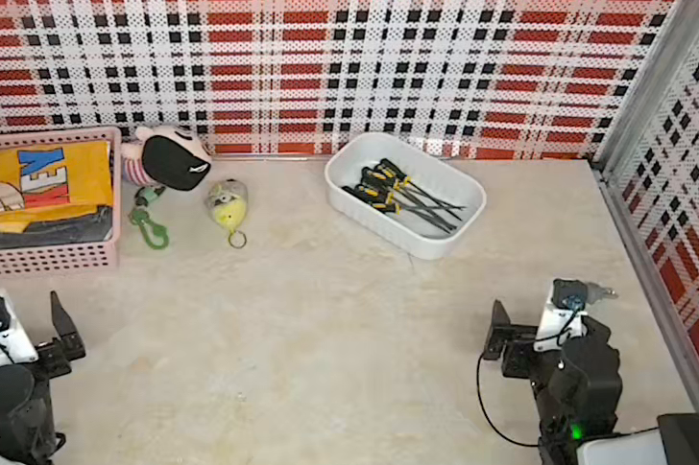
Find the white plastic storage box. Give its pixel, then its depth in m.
(422, 202), 1.179 m
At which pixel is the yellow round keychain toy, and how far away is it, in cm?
(227, 198), 112.5 cm
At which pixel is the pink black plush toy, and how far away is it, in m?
(156, 156), 1.095 m
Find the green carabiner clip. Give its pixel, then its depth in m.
(157, 236), 1.136 m
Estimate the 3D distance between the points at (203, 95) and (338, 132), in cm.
25.7
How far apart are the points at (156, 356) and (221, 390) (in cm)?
10.9
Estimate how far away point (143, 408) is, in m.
0.95
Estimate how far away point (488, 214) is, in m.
1.08
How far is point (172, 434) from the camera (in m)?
0.92
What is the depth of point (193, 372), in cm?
98.0
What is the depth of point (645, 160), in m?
1.19
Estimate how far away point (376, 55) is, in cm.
113.7
